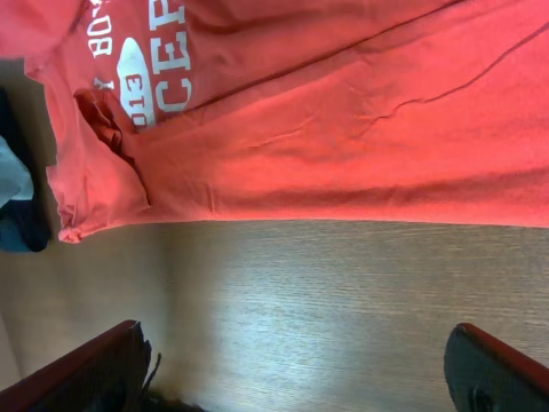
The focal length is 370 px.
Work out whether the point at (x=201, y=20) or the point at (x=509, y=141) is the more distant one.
The point at (x=201, y=20).
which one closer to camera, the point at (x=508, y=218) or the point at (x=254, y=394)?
The point at (x=508, y=218).
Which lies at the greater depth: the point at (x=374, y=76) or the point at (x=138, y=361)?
The point at (x=374, y=76).
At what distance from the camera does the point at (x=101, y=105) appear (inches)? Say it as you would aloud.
Seventeen inches.
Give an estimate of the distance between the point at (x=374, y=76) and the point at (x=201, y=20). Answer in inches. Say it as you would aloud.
Seven inches.
